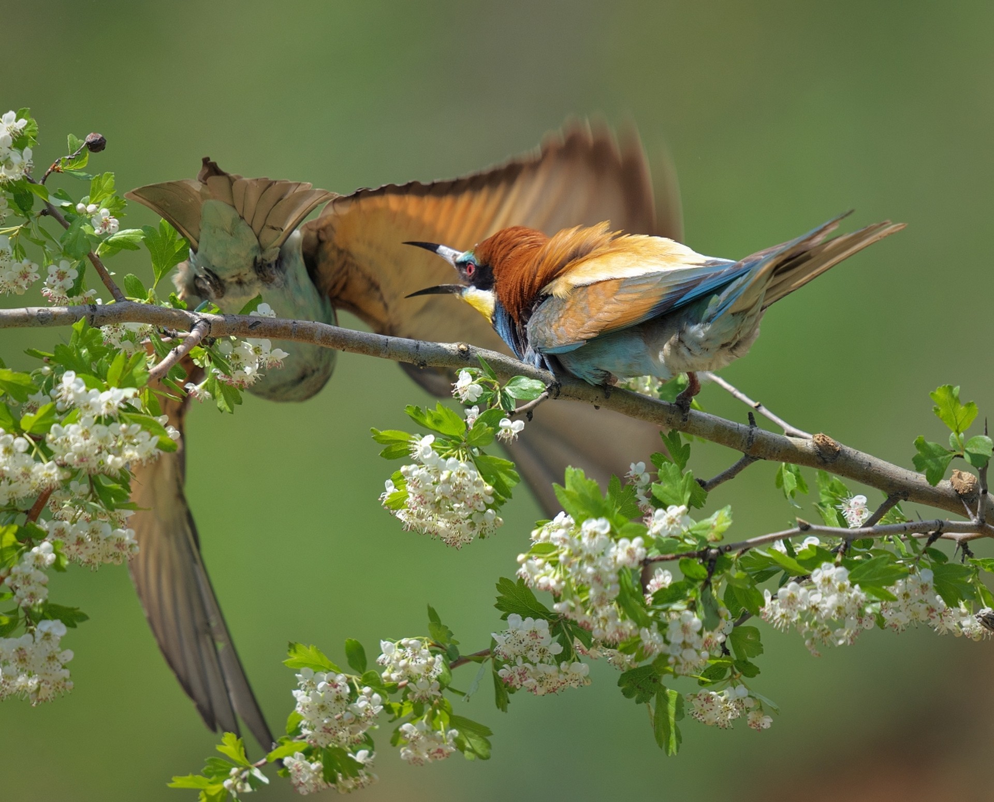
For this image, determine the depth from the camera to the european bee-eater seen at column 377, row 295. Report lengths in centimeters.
About 65.7 cm
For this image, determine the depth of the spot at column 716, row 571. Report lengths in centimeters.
About 39.7 cm
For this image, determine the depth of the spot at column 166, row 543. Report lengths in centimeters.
About 69.1 cm
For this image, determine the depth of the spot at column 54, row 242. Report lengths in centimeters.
About 45.2 cm
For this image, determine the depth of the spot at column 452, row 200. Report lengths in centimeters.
About 60.8 cm
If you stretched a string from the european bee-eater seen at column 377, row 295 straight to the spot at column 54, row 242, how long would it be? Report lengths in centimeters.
About 22.6 cm
